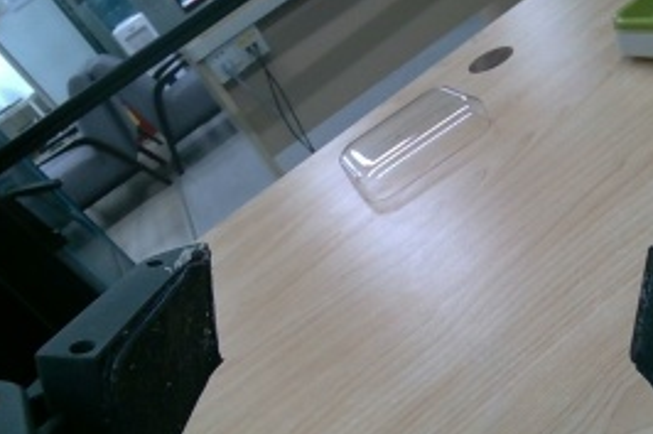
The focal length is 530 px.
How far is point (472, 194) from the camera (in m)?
0.41
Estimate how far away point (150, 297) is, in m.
0.08
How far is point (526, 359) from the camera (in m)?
0.27
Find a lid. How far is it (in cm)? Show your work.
Position in the image: (416, 145)
Edges: (354, 182), (477, 98)
Span in the image = sqrt((477 - 354)^2 + (182 - 98)^2) = 149 px
Physical span: about 13.5 cm
Depth = focal length * physical span / span in the image = 530 * 13.5 / 149 = 48.0 cm
